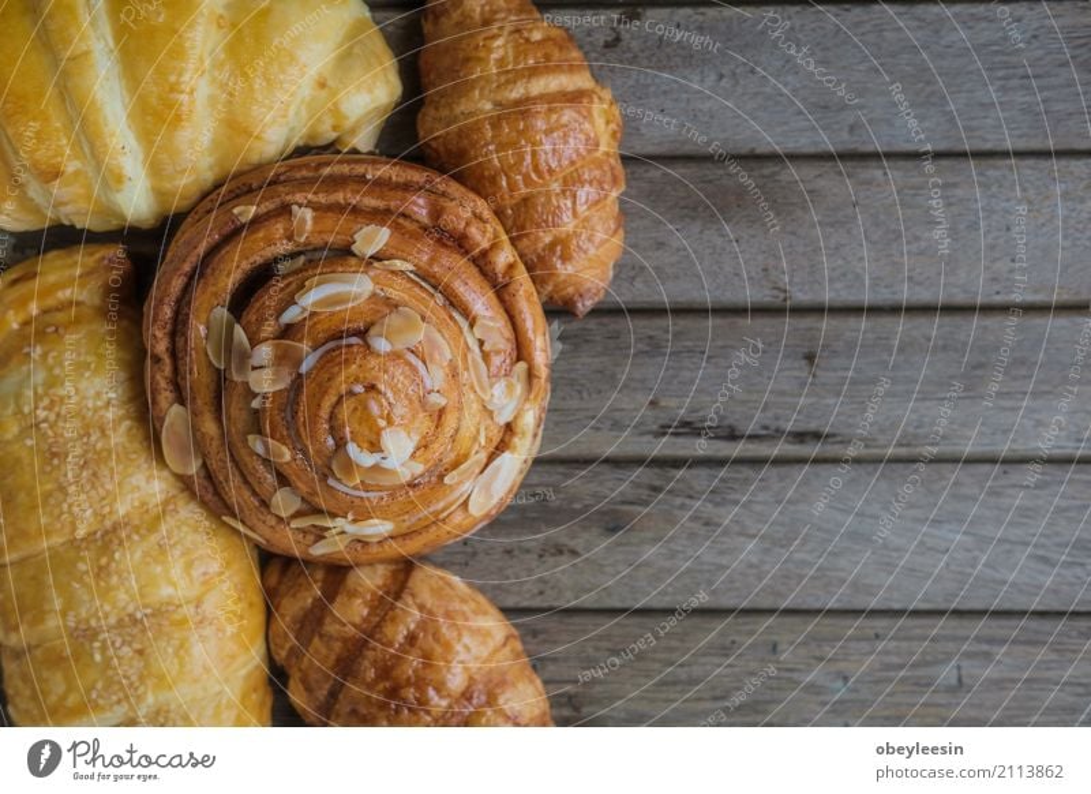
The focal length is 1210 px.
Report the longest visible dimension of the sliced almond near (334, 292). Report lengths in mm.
20 millimeters
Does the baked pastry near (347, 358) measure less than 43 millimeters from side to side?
no
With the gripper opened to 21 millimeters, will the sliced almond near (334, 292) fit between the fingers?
yes
